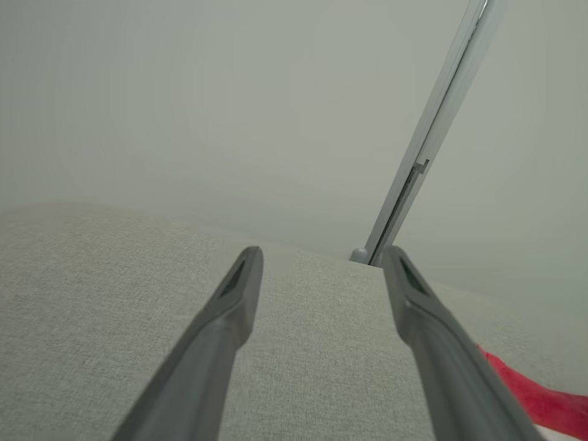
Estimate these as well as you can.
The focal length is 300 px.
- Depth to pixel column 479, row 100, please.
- 61.2 cm
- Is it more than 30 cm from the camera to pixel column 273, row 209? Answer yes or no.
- Yes
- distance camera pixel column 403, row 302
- 7.9 cm
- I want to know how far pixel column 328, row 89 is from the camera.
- 62.5 cm
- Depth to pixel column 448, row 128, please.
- 63.8 cm
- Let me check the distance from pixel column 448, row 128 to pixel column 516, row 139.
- 17.0 cm
